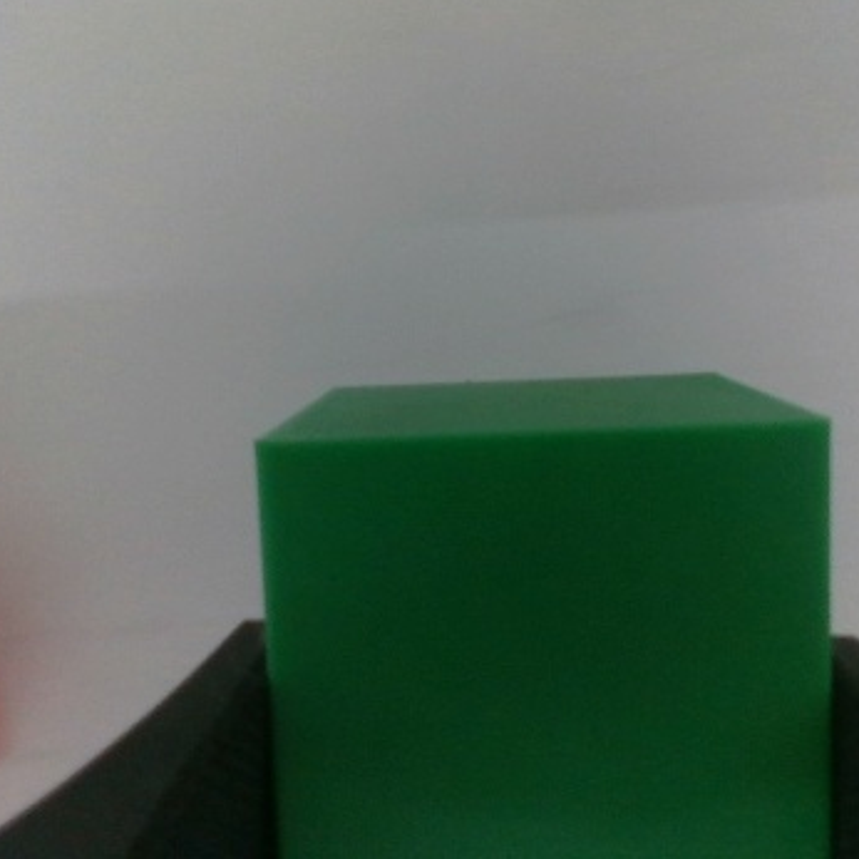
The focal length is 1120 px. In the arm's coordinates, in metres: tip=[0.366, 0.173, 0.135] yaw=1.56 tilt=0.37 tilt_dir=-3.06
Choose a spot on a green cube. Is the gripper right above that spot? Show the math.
Green cube: at (542, 614)
Spot straight below the gripper: (545, 709)
Error right in the picture ≈ 0.000 m
Error up in the picture ≈ 0.011 m
Picture right, in the arm's axes = (cos(yaw), sin(yaw)) = (cos(1.56), sin(1.56)) = (0.011, 1.000)
Picture up, in the arm's axes = (-sin(yaw), cos(yaw)) = (-1.000, 0.011)
Move = error right * picture right + error up * picture up = 0.000 * (0.011, 1.000) + 0.011 * (-1.000, 0.011) = (-0.011, 0.000) m
Goal = tip + move = (0.366, 0.173) + (-0.011, 0.000) = (0.355, 0.173) m
Distance to move = sqrt((-0.011)^2 + 0.000^2) = 0.011 m
Lined up (within 0.02 m)? 0.011 < 0.02, so yes
